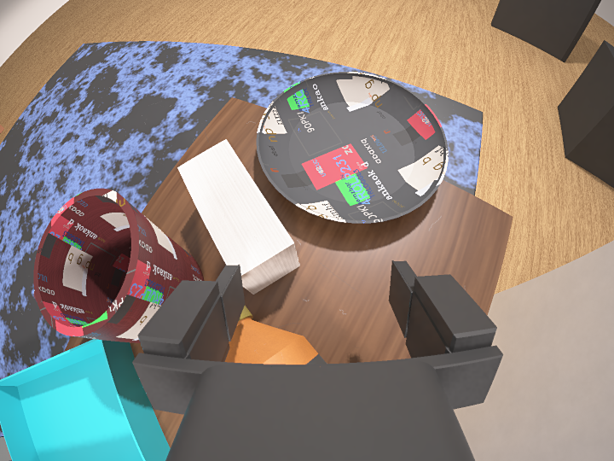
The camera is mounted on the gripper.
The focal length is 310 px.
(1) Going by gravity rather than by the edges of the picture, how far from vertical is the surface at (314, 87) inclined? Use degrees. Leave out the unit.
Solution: 49
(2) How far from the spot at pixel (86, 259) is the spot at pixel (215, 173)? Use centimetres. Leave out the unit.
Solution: 11.4
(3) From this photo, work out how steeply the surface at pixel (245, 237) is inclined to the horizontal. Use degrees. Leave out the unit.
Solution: 0
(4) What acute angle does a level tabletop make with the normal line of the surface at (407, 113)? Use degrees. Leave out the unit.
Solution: 56
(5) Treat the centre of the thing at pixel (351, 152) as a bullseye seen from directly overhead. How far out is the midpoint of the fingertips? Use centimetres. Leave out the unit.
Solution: 13.8
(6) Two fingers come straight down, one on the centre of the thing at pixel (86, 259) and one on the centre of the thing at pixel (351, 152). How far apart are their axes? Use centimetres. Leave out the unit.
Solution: 20.7
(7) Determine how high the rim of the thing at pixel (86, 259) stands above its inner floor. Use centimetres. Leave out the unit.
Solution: 9.2
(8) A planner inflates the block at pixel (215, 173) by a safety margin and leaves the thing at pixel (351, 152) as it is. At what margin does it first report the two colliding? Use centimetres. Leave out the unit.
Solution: 1.3
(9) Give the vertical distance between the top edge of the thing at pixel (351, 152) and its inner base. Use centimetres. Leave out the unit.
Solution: 1.9
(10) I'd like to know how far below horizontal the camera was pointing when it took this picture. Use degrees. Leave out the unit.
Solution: 68
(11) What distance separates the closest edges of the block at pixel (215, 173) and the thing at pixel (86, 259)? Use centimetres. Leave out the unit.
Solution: 2.6
